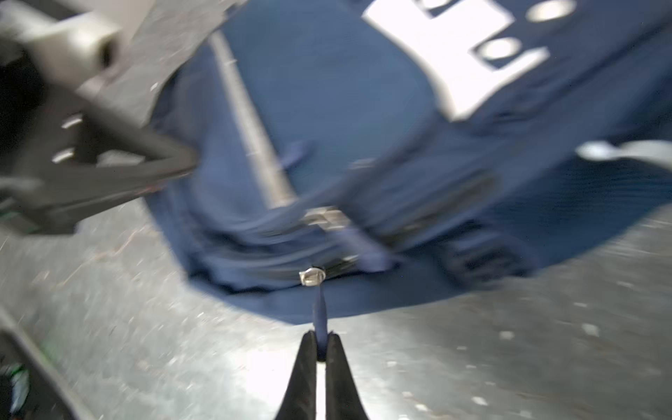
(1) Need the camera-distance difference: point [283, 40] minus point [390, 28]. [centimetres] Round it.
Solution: It's 3 cm farther away.
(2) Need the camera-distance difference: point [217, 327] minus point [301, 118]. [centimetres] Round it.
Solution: It's 8 cm farther away.
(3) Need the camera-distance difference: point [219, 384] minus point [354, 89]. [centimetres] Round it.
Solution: It's 7 cm farther away.
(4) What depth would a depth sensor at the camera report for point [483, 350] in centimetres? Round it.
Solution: 17 cm from the camera.
